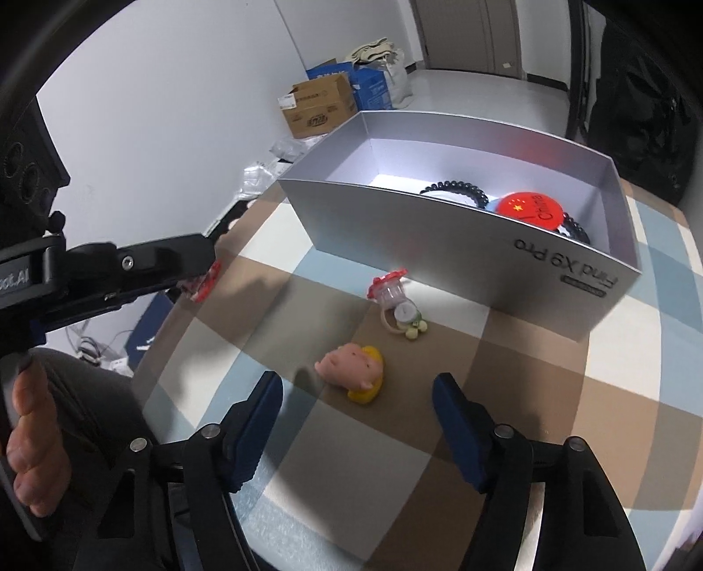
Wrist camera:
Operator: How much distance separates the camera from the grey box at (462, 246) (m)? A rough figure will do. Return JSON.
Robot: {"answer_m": 0.11}
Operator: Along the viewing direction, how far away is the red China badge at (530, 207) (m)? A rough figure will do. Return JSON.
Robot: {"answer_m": 0.13}
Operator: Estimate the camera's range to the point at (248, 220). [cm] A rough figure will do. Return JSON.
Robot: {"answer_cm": 23}
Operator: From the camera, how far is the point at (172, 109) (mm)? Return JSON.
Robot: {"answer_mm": 553}
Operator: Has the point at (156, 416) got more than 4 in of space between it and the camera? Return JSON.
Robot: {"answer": true}
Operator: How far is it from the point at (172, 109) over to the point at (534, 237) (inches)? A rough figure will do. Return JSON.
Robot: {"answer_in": 41}
